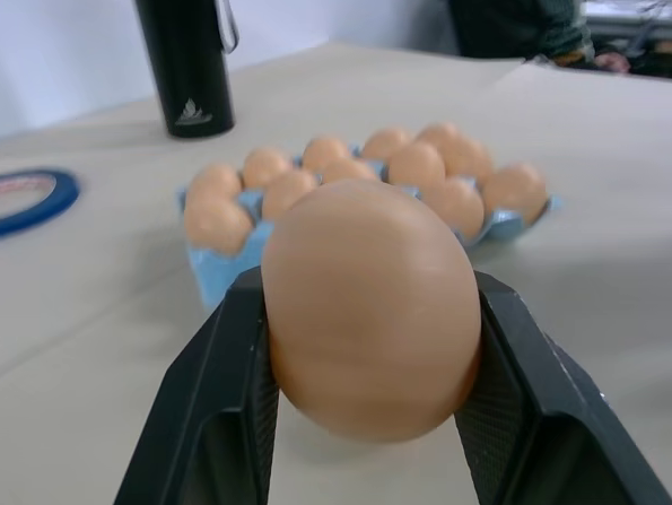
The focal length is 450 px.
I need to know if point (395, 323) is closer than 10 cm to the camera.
yes
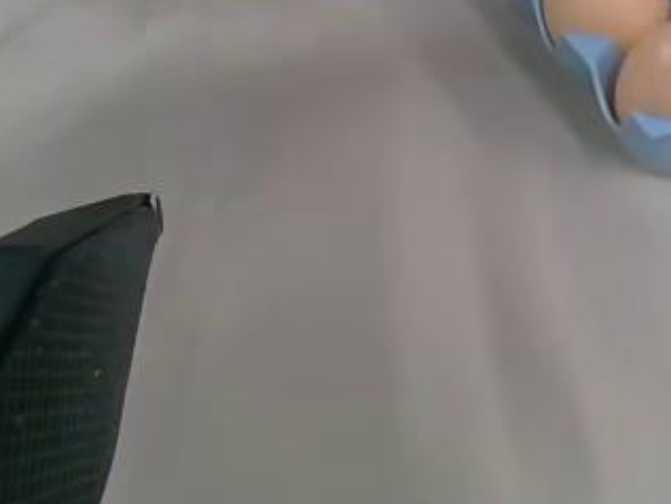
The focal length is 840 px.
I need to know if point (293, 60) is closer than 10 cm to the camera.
no
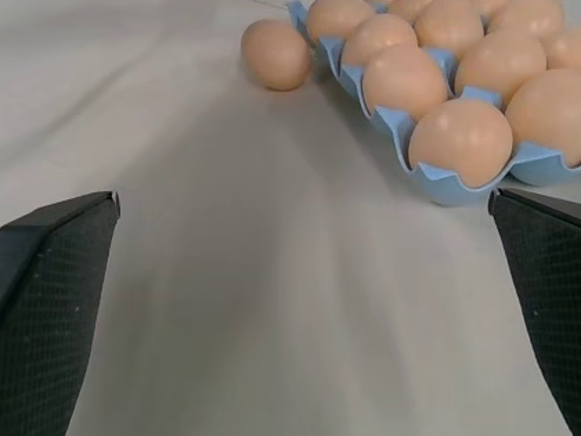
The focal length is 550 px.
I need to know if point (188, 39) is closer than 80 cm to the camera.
yes
